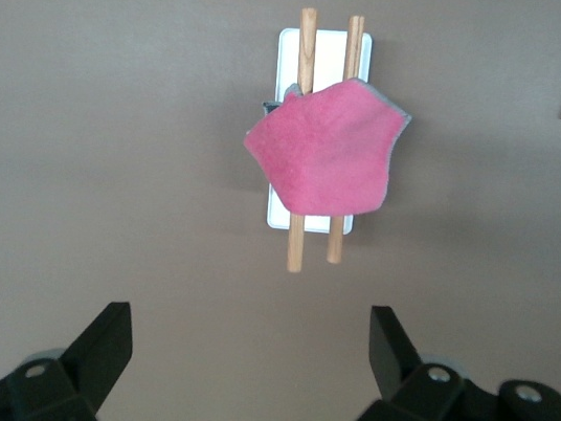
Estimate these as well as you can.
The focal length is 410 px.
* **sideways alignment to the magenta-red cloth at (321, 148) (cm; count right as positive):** 4.9
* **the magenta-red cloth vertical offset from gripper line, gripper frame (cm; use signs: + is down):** -6.8
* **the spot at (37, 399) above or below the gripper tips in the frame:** below
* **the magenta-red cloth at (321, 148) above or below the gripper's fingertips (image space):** above
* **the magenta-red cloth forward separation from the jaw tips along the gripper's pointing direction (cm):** 19.9
